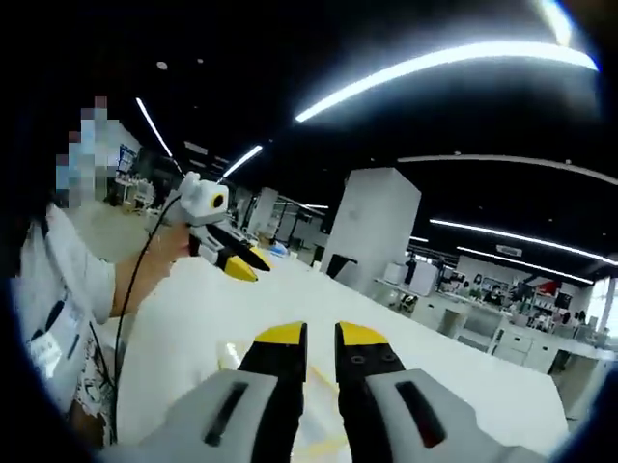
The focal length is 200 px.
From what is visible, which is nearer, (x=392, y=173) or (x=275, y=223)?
(x=392, y=173)

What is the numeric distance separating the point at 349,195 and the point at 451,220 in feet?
8.514

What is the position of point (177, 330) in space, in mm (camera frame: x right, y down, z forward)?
(-289, 192, 301)

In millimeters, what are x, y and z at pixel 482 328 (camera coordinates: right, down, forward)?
(1624, 941, 1402)

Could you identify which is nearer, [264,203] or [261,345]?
[261,345]

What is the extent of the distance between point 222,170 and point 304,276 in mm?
5514

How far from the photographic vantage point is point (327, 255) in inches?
152.53

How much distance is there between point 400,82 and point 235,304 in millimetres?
2259

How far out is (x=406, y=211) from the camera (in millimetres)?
3543

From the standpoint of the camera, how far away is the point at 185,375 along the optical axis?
20.5 centimetres

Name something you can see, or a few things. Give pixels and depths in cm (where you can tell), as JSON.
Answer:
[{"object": "white pillar", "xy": [372, 227], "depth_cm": 327.9}, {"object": "clear box", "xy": [232, 355]}]

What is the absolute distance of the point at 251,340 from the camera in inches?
15.78

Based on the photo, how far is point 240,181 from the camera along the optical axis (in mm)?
5721

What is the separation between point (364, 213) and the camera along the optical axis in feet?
11.400

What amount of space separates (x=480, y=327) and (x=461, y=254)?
4.531m

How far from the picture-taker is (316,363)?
39.3cm

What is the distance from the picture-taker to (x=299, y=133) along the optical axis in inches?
129.04

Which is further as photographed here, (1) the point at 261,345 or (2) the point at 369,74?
(2) the point at 369,74
